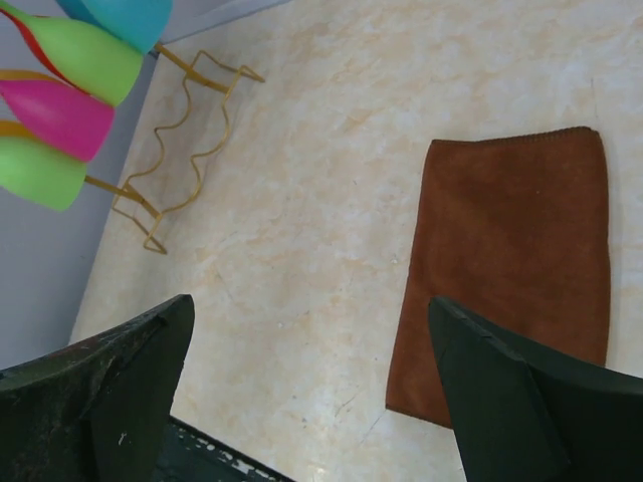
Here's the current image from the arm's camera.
Between the point at (231, 277) and the point at (91, 140), what's closest to the camera?
Of the point at (231, 277) and the point at (91, 140), the shallower in depth is the point at (91, 140).
Which one is more distant from the lens: the point at (72, 257) or the point at (58, 172)?
Of the two, the point at (72, 257) and the point at (58, 172), the farther is the point at (72, 257).
Camera-to-point at (212, 152) range (millimetres)?
Along the camera's viewing axis, the point at (212, 152) is 649mm out.
How much distance separates the camera from the point at (450, 465) (millimetres)?
In this image, the depth of the point at (450, 465) is roughly 362mm.
